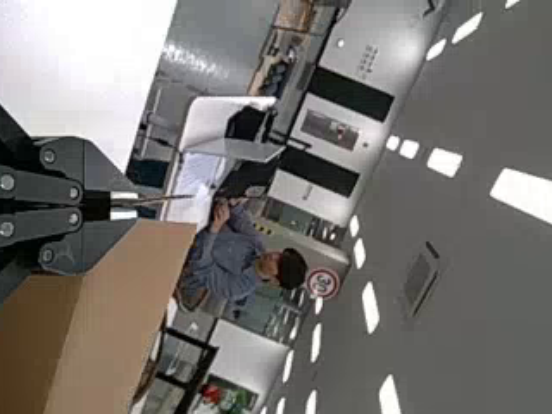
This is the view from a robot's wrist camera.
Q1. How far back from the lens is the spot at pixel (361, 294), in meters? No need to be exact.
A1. 6.4 m.

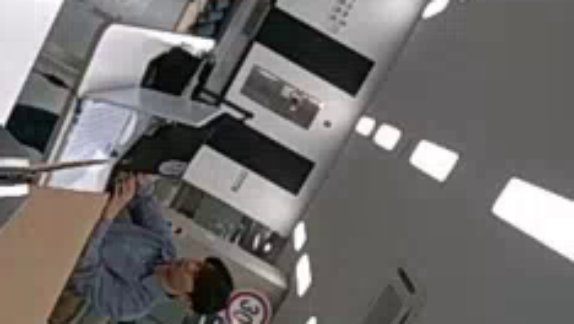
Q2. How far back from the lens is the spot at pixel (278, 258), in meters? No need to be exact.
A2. 10.9 m.

